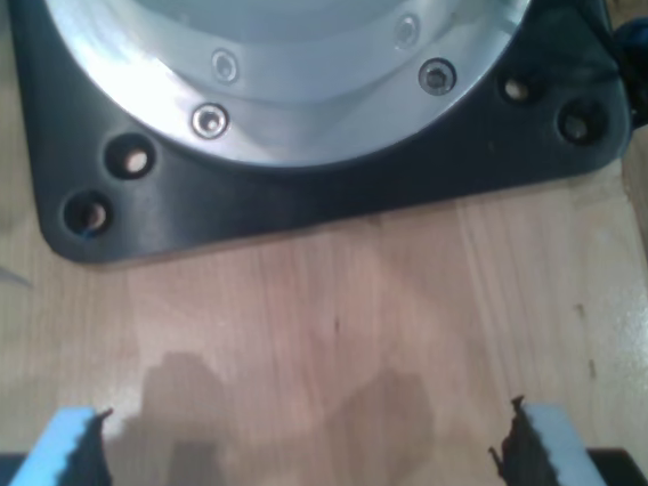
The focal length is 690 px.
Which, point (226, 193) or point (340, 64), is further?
point (226, 193)

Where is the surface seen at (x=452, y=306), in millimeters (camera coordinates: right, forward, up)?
(32, 171, -16)

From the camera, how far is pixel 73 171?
0.562ft

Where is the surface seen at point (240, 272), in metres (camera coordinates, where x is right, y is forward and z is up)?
(-0.021, 0.173, -0.007)

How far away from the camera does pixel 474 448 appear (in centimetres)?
16.8

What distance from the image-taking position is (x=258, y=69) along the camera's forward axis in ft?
0.39

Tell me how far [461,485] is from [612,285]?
0.198ft

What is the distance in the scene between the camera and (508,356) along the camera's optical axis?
170 mm

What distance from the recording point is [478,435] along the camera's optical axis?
169 mm

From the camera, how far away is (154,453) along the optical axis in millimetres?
170

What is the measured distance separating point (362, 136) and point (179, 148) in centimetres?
4.3

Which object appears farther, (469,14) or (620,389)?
(620,389)

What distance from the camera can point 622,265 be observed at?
0.561 feet

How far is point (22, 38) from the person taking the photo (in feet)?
0.57

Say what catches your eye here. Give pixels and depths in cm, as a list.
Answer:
- wooden table (355,323): 17.1 cm
- black base plate (332,192): 15.9 cm

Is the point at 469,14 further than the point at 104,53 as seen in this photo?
No

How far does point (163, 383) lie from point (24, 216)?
0.180ft

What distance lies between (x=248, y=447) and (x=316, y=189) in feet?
0.21
